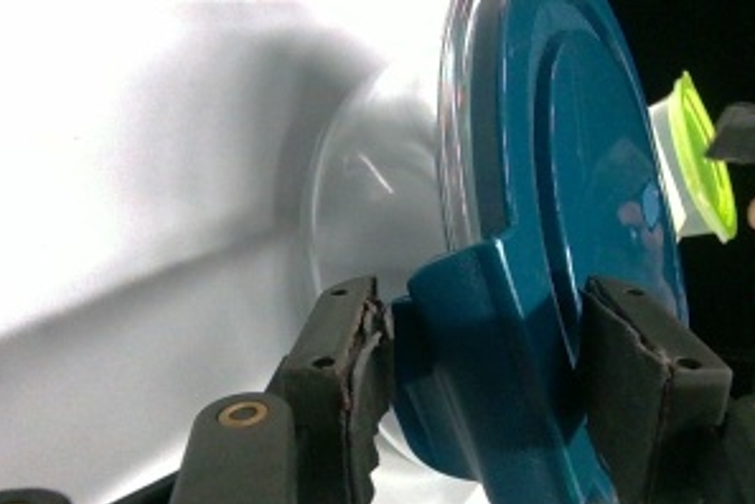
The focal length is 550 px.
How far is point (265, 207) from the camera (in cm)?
14.8
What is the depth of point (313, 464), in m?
0.075
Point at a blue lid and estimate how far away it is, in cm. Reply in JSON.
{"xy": [517, 324], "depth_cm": 9.2}
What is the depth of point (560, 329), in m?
0.101
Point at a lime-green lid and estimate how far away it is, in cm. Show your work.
Location: (682, 100)
Endpoints: (676, 86), (726, 238)
Apparent size = sqrt((726 - 676)^2 + (238 - 86)^2) = 160 px
Physical size: about 9.7 cm
Distance from the camera = focal length * physical size / apparent size = 550 * 9.7 / 160 = 33.3 cm
